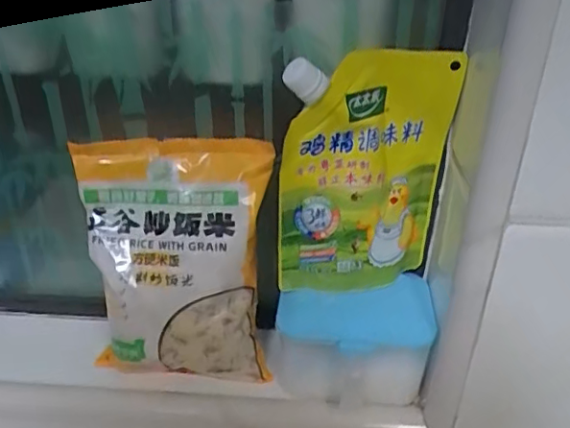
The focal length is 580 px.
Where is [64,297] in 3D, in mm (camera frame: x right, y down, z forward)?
(-210, 79, 553)

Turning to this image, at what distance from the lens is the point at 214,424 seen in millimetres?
446

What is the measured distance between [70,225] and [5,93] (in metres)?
0.12

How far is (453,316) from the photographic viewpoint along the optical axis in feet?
1.25

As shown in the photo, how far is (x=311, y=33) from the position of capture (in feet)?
1.45

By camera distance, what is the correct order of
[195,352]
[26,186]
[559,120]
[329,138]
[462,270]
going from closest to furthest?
1. [559,120]
2. [462,270]
3. [329,138]
4. [195,352]
5. [26,186]

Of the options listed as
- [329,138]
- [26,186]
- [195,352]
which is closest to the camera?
[329,138]

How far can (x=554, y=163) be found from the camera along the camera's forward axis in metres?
0.32

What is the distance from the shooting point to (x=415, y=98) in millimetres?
411

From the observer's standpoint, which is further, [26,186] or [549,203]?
[26,186]

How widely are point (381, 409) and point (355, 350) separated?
0.215 feet

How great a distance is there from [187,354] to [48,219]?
0.539ft

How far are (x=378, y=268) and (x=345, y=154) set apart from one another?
97mm

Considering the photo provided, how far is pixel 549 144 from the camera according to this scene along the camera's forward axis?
310 millimetres

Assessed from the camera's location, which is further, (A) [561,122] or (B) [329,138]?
(B) [329,138]

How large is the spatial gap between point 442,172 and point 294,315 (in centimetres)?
15.7

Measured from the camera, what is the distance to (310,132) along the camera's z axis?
0.39 metres

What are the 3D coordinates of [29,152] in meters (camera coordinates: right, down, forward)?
(-0.219, -0.053, 0.496)

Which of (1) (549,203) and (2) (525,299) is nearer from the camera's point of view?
(1) (549,203)

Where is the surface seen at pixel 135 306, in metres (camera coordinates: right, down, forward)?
(-0.110, 0.069, 0.429)

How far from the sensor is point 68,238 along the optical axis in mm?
495

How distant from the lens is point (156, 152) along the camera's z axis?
1.456ft

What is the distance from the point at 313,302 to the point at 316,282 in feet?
0.06
